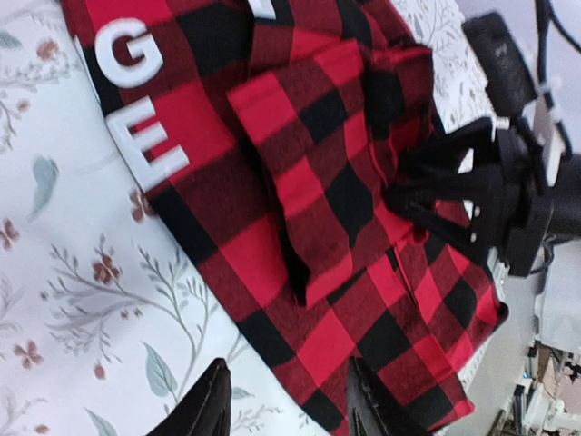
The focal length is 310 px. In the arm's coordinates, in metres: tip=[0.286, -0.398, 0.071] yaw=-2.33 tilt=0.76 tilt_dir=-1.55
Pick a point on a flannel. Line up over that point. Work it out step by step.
Flannel: pixel (291, 106)
Where the gripper would land: (214, 321)
Offset right in the image ≈ 0.023 m
Offset up in the image ≈ 0.105 m
Image right, in the arm's axes = (cos(yaw), sin(yaw)) = (cos(-2.33), sin(-2.33)) = (-0.688, -0.725)
Image up, in the arm's axes = (-sin(yaw), cos(yaw)) = (0.725, -0.688)
Move = offset right × image right + offset up × image up = 0.023 × (-0.688, -0.725) + 0.105 × (0.725, -0.688) = (0.060, -0.089) m
Target = tip + move = (0.286, -0.398) + (0.060, -0.089) = (0.346, -0.487) m
Distance to move = √(0.060² + (-0.089)²) = 0.107 m
Lined up before the move (within 0.02 m)? 0.107 ≥ 0.02, so no
